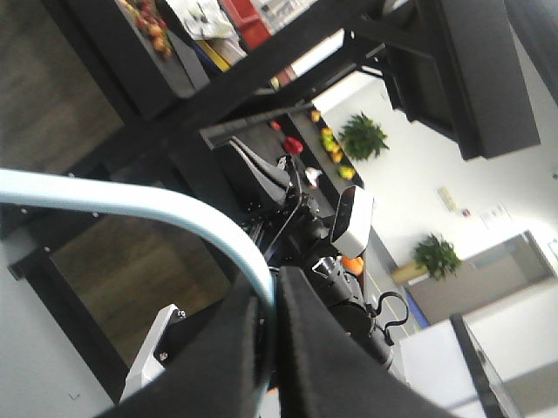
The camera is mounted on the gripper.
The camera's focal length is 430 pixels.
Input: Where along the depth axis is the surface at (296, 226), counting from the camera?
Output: 1.3 feet
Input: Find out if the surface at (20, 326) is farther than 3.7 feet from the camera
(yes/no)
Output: yes
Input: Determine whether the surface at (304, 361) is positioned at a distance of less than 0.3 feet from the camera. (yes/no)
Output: yes
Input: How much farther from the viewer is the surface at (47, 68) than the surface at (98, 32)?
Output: 0.7 feet
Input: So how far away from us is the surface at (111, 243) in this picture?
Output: 4.4 feet
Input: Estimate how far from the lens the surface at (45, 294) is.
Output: 5.0 feet
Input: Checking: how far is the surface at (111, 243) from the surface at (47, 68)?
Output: 1.8 feet
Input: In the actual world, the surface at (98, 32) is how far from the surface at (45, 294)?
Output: 3.2 feet
